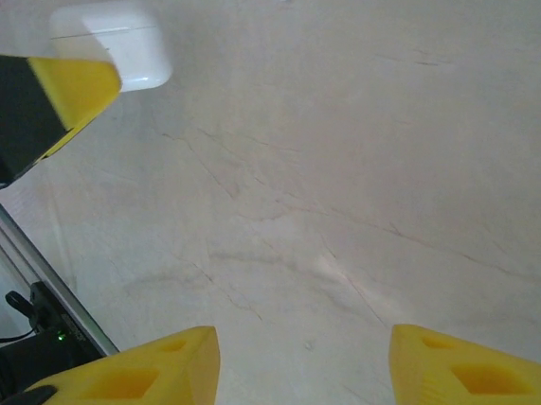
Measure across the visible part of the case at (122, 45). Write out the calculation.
Real size: about 5.4 cm
Edges: (57, 55), (163, 40)
Apparent size = sqrt((163 - 57)^2 + (55 - 40)^2) = 107 px
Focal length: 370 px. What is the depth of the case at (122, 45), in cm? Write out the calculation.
Depth = focal length * real size / apparent size = 370 * 5.4 / 107 = 18.7 cm
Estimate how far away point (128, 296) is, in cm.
34.1
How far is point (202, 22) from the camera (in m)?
0.24
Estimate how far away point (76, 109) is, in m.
0.18
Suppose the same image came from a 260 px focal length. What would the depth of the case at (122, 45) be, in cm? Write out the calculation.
Depth = focal length * real size / apparent size = 260 * 5.4 / 107 = 13.1 cm
